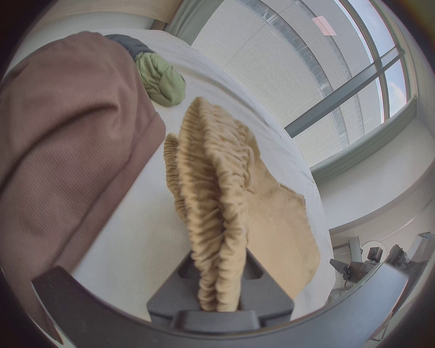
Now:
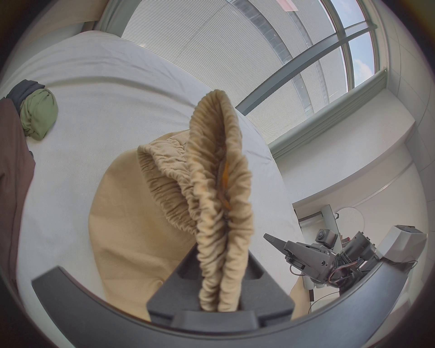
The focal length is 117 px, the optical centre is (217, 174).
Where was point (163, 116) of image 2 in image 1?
[257, 130]
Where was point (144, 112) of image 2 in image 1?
[247, 123]
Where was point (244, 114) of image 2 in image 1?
[291, 137]
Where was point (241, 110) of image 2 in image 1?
[289, 132]
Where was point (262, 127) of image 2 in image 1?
[305, 151]
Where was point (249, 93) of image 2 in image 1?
[297, 118]
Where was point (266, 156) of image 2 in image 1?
[311, 179]
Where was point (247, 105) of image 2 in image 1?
[295, 128]
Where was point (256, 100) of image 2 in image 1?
[304, 125]
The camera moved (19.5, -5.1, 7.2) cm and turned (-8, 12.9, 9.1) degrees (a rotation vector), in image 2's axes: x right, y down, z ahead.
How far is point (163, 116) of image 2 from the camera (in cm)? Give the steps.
In image 1: (257, 130)
Lens distortion: too large to triangulate
Estimated depth ≈ 32.2 cm
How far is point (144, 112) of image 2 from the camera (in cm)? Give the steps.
In image 1: (247, 123)
Lens distortion: too large to triangulate
Estimated depth ≈ 27.7 cm
